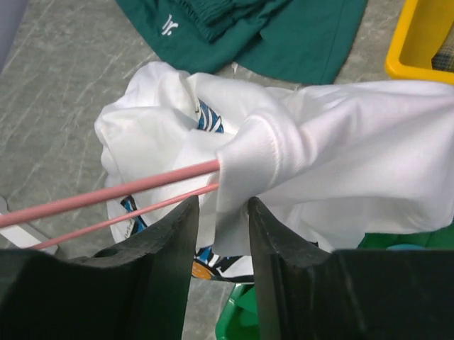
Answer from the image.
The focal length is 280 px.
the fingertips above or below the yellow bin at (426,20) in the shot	below
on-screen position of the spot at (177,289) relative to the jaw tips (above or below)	below
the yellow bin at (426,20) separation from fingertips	35.2 centimetres
